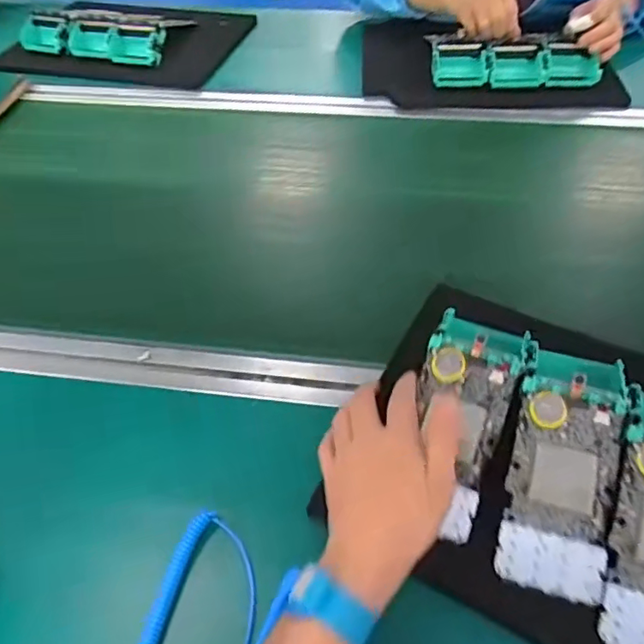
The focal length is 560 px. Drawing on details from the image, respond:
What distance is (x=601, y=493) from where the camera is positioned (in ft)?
1.225

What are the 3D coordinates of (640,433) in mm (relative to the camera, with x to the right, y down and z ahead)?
(213, 75, 375)

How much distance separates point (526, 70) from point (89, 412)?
715 millimetres

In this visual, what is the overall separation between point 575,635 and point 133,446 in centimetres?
54.7

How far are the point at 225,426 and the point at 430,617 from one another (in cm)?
40.8

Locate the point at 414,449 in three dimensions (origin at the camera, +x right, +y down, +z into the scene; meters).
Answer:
(0.059, 0.081, 0.358)

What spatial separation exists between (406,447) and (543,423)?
0.350 ft

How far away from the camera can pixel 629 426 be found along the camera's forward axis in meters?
0.380

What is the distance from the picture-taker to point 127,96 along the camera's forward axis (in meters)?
0.794

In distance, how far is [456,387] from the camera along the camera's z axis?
16.42 inches

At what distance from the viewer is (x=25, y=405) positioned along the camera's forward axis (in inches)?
26.94

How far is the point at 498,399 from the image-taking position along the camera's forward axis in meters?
0.409

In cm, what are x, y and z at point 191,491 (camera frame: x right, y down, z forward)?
(-16.7, 21.6, 71.6)

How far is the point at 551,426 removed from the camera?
0.393 meters

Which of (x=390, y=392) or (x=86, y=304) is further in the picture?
(x=86, y=304)

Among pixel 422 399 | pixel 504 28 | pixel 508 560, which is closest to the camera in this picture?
pixel 508 560

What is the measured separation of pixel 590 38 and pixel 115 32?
0.662 meters

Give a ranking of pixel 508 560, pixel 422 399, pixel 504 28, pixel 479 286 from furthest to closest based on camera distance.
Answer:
pixel 479 286, pixel 504 28, pixel 422 399, pixel 508 560

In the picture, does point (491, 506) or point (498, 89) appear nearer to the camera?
point (491, 506)

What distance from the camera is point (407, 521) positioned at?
339 millimetres

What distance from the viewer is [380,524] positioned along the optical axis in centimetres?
33.9

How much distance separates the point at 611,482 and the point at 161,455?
532 mm
